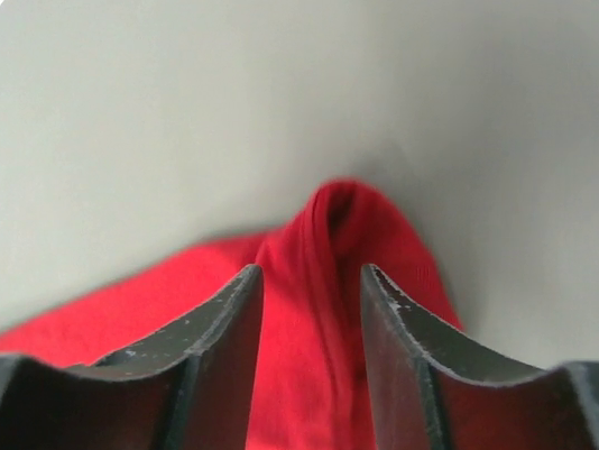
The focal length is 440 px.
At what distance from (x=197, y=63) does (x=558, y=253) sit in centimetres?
17.6

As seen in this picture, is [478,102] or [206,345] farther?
[478,102]

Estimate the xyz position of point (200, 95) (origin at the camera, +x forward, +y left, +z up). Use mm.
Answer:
(214, 48, 63)

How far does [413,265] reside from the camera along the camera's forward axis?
0.15 meters

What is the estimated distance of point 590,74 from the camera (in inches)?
5.16

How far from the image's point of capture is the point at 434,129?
157mm

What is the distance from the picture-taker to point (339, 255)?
15.7 cm

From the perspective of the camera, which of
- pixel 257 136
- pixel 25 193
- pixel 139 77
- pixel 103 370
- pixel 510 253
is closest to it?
pixel 103 370

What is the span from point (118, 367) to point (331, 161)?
12.6 centimetres

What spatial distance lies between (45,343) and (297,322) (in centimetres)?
21.5

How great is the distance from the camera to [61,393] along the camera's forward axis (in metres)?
0.04

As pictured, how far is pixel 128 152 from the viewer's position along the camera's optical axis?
0.798 feet

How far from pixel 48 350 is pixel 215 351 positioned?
0.26 meters

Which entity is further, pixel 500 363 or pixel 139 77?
pixel 139 77

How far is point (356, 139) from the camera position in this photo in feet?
0.57

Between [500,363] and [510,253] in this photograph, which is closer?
[500,363]

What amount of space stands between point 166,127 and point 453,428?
0.679 feet

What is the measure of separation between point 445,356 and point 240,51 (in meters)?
0.17

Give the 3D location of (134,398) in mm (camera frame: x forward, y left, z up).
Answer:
(49, 18, -19)

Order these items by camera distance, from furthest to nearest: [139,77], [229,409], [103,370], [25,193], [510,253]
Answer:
[25,193] > [139,77] > [510,253] > [229,409] > [103,370]

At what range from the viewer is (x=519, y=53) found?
0.14m

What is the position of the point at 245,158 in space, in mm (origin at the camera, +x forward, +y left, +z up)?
(203, 25, 31)

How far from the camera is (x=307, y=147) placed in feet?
0.61
